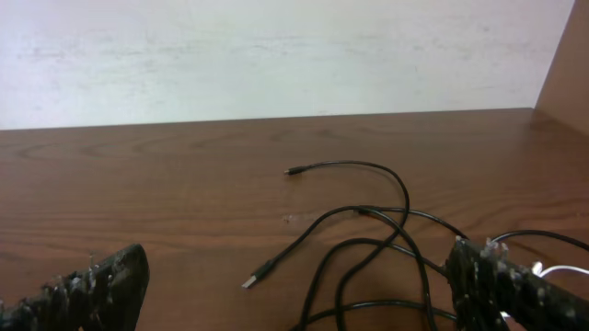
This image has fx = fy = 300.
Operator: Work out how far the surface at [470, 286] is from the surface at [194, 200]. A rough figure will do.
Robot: 36 centimetres.
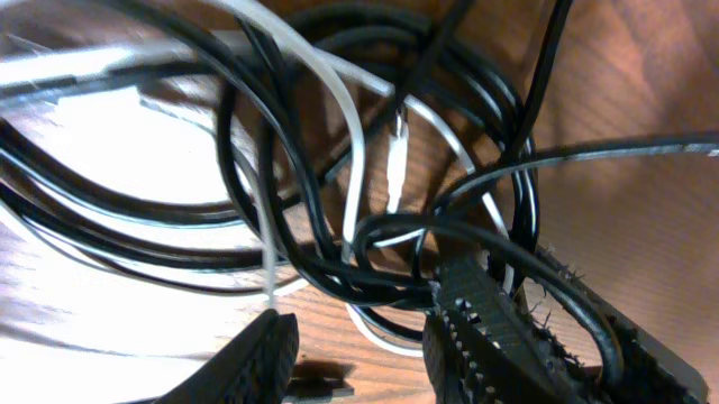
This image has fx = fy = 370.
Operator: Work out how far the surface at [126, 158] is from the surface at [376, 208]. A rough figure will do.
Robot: 8 centimetres.
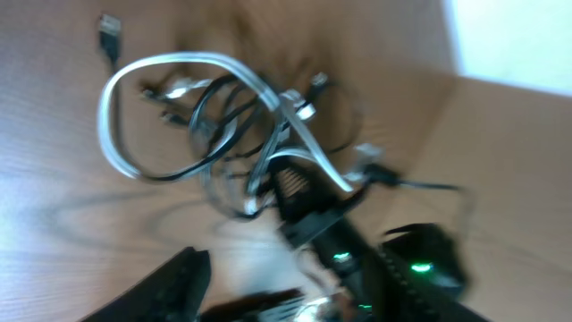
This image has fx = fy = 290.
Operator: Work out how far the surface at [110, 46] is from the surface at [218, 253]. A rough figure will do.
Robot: 31 centimetres.
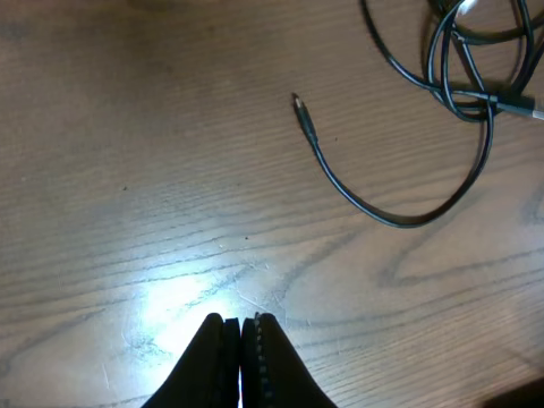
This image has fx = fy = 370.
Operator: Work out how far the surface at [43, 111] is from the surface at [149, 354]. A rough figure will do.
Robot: 18 centimetres.
